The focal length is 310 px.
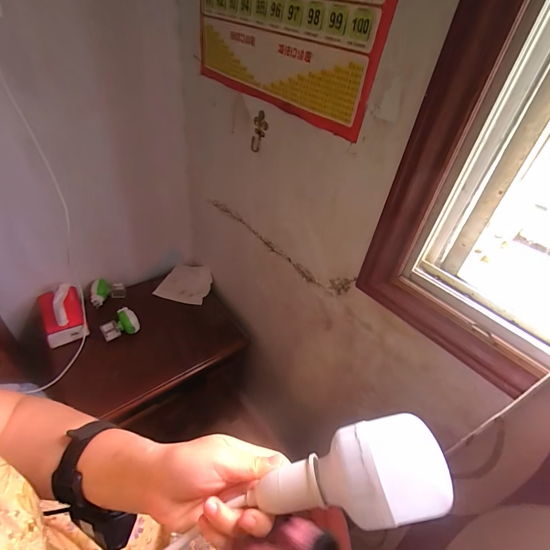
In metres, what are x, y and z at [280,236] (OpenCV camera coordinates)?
(0.011, -0.081, 0.652)

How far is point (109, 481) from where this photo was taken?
0.874 ft

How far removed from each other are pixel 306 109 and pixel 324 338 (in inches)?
17.16

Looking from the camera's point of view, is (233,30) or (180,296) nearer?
(233,30)

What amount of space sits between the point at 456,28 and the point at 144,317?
34.15 inches

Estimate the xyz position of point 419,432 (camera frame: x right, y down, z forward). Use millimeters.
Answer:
(111, 121, 237)

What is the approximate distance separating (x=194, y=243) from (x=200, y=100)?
1.377 feet

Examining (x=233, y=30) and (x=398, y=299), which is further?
(x=233, y=30)

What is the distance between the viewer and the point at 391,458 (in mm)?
239

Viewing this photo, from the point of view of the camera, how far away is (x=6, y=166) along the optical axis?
65.2 cm

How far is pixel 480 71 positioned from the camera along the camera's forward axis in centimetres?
30.0

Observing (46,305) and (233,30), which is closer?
(233,30)

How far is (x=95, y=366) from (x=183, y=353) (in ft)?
0.66

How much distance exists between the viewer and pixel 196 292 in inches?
37.94

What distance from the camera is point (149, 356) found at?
0.78 m

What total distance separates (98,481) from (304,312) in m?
0.48

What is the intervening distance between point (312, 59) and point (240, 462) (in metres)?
0.54

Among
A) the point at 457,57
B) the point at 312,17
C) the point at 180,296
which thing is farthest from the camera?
the point at 180,296

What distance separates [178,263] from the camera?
3.476ft

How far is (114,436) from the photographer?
0.963ft

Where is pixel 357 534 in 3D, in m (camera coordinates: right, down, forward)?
(0.167, 0.527, 0.627)

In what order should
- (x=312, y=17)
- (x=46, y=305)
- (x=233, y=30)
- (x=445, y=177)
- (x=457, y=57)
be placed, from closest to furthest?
(x=457, y=57)
(x=445, y=177)
(x=312, y=17)
(x=233, y=30)
(x=46, y=305)

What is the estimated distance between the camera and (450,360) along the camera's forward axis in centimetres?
43.8
